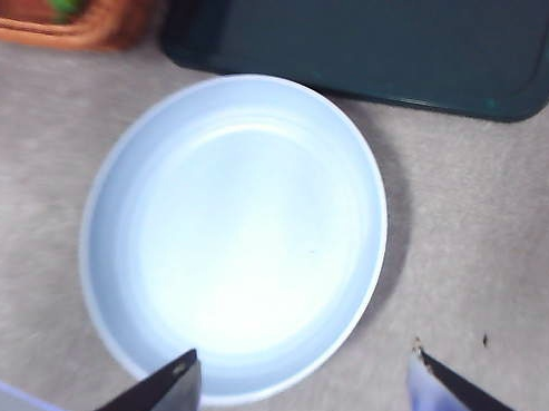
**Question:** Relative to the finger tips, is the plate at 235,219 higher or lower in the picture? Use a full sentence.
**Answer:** The plate at 235,219 is higher in the picture.

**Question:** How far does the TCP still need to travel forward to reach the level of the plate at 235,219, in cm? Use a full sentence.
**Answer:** In the pointing direction, the distance still to close between the jaws and the plate at 235,219 is 20.2 cm.

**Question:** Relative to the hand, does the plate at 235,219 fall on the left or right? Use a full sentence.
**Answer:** With respect to the fingers, the plate at 235,219 is located on the left.

